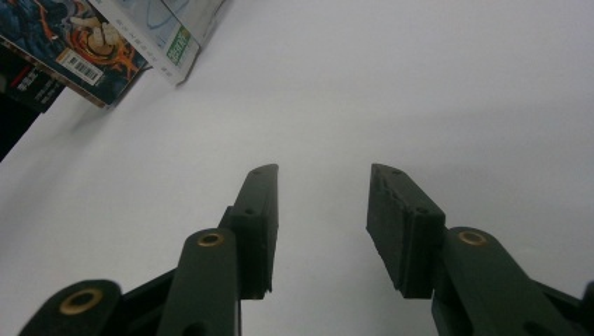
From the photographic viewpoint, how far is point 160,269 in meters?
0.179

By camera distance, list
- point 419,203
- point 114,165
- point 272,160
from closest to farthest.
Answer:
point 419,203
point 272,160
point 114,165

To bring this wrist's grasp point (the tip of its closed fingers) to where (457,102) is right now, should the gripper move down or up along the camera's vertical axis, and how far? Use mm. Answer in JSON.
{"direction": "up", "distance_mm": 38}

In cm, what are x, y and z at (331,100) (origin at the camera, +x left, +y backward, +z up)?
(-2.1, -18.8, 4.2)

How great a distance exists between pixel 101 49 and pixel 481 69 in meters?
0.382

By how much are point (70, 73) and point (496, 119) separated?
0.395m

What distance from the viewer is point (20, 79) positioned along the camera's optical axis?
1.101 ft

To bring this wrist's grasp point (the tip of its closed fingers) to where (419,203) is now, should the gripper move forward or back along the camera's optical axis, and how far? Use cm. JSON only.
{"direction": "back", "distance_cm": 3.7}

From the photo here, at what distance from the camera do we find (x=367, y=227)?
122mm

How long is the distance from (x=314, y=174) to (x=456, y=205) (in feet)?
0.229

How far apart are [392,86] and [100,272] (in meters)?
0.223

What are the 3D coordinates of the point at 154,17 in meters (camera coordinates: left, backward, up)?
(0.128, -0.274, 0.137)

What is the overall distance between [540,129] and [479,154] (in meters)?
0.024

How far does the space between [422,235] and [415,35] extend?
0.152 m

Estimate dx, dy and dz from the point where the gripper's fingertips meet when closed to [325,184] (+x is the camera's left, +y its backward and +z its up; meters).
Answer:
(-0.006, -0.044, -0.001)

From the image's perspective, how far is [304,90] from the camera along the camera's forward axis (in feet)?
0.675

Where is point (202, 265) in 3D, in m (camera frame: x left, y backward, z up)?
(0.019, -0.061, -0.020)

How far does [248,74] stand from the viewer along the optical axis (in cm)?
25.1

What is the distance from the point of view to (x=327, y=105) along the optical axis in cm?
18.7

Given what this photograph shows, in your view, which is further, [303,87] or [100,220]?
[100,220]

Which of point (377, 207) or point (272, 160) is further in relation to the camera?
point (272, 160)

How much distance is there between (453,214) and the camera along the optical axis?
0.388ft

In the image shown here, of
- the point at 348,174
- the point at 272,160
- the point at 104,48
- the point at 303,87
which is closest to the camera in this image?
the point at 348,174

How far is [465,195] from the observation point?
12.0cm

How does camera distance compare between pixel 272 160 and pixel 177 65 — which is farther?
pixel 177 65

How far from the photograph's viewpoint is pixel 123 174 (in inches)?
10.32

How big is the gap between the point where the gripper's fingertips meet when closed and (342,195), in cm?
3.8
